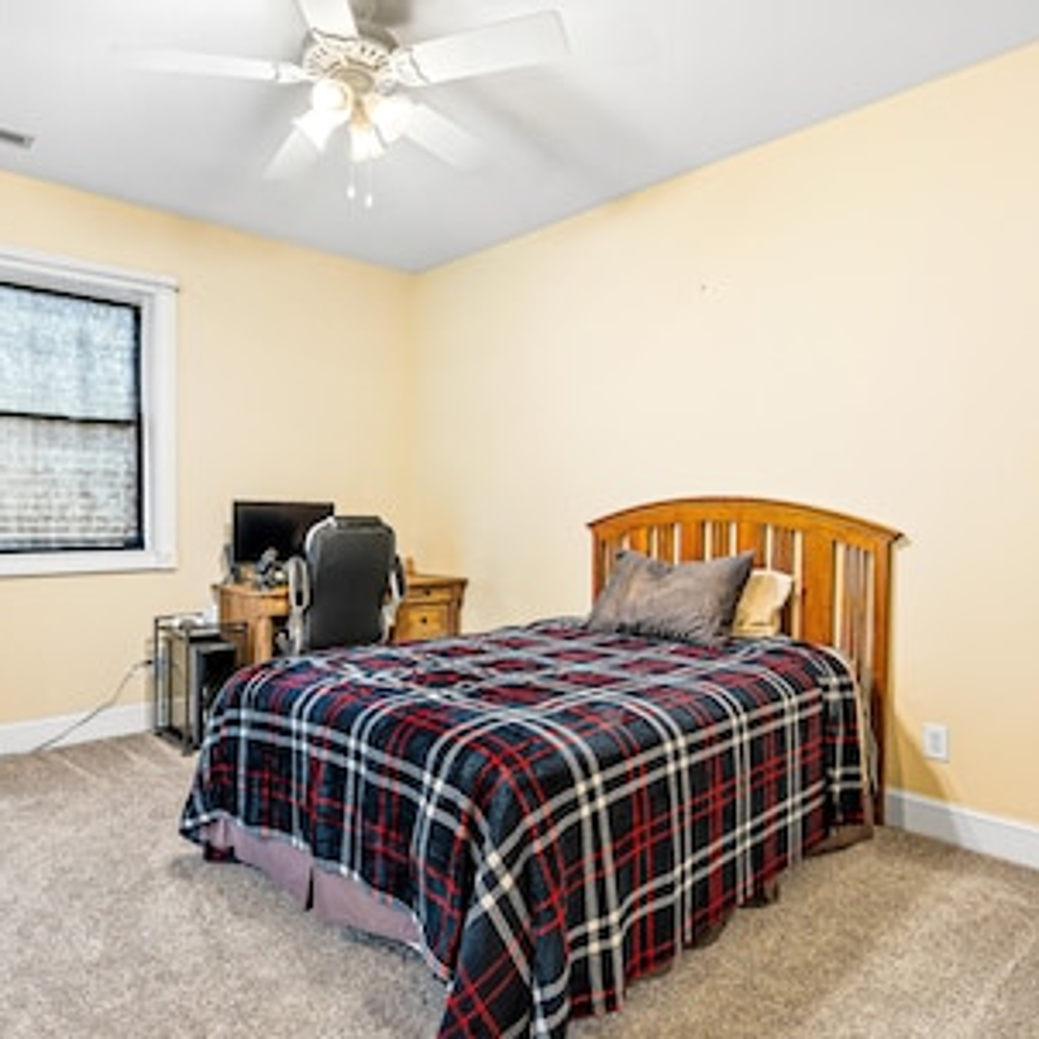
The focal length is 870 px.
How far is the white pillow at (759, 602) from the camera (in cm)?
343.0
